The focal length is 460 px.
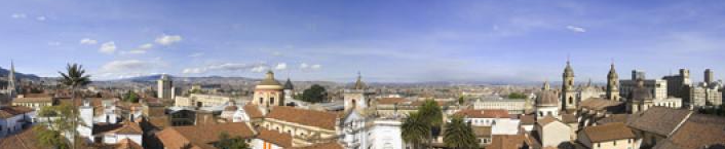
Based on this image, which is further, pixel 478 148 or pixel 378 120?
pixel 478 148

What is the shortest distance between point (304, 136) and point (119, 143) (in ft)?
47.3

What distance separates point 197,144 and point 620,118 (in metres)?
46.1

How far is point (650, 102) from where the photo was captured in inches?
2531

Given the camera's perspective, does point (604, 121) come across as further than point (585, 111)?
No

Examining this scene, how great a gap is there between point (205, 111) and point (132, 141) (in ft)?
77.3

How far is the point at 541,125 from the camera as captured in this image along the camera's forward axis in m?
50.5

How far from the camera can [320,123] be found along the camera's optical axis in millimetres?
40411

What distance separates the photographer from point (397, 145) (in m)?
42.1

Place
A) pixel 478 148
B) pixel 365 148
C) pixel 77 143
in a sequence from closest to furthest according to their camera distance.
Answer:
pixel 77 143, pixel 365 148, pixel 478 148

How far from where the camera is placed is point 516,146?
48.9 metres

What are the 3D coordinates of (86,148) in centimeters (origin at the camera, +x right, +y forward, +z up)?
(-2007, 3286, -537)

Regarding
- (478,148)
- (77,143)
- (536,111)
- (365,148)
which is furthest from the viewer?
(536,111)

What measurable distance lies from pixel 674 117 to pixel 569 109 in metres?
33.4

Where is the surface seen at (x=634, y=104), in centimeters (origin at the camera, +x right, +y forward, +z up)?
(3685, 6445, -404)

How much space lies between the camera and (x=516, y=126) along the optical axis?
62.2 m

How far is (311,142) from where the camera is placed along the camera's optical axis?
35396 mm

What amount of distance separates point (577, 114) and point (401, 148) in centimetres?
3783

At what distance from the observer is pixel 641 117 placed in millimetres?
47865

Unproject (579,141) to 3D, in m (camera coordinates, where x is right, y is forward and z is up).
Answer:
(21.15, 46.05, -6.51)

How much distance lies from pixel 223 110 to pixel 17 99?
3835cm

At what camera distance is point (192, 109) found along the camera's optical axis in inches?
2369
